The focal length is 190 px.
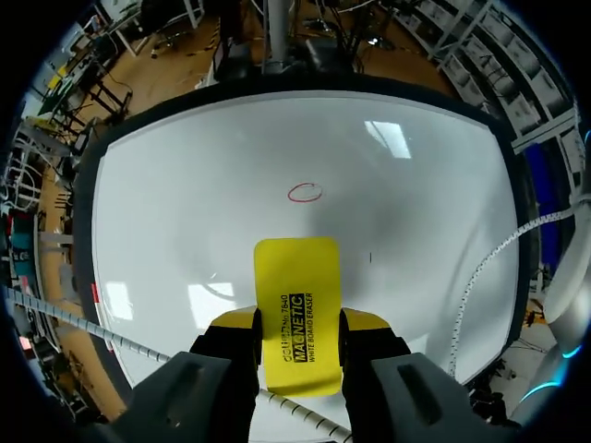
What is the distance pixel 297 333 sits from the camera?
92 millimetres

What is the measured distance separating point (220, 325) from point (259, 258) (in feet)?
0.134

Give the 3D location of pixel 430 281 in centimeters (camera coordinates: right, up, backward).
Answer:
(17.8, -7.7, -21.5)

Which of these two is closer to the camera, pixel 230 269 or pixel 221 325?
pixel 221 325

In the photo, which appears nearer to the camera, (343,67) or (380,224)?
(380,224)

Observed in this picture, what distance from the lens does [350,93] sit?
237 mm

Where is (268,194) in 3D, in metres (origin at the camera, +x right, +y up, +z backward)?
(-0.036, 0.036, -0.217)

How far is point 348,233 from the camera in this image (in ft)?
0.710

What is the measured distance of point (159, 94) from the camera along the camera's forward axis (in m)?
1.039

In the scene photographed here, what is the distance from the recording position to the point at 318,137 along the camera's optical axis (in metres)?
0.227

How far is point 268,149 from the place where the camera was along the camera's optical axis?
0.223 m

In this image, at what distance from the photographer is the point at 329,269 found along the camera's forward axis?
10.1cm

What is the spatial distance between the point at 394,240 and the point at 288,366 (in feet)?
0.618

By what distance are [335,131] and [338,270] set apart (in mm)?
196

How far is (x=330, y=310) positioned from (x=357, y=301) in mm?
131

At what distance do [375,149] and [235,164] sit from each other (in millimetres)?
179

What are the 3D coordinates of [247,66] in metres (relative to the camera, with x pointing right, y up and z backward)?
(-0.279, 0.848, -0.755)

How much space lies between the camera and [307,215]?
0.216 m

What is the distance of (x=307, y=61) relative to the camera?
78.3cm

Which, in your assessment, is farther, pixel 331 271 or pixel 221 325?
pixel 331 271

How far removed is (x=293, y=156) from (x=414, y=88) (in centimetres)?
28.9

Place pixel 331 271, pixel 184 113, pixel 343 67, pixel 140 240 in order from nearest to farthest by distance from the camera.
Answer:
pixel 331 271
pixel 140 240
pixel 184 113
pixel 343 67

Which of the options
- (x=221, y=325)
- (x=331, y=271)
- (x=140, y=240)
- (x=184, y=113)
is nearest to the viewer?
(x=221, y=325)
